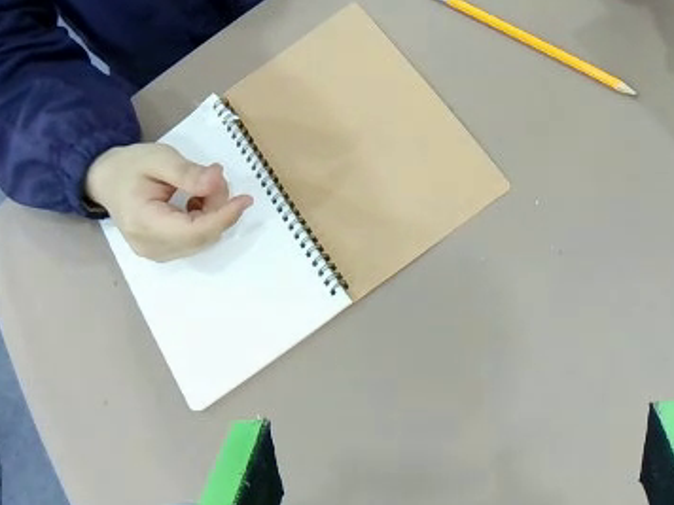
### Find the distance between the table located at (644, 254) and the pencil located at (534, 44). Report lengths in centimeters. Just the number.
17.5

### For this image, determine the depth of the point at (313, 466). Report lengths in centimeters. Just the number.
45.9

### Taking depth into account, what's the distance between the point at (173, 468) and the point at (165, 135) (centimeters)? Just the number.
26.7

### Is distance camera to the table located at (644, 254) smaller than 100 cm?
Yes.

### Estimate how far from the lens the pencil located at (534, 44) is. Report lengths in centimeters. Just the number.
47.4

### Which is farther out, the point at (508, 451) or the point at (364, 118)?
point at (364, 118)

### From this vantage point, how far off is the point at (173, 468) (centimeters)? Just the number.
49.0

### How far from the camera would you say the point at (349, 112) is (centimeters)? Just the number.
51.1

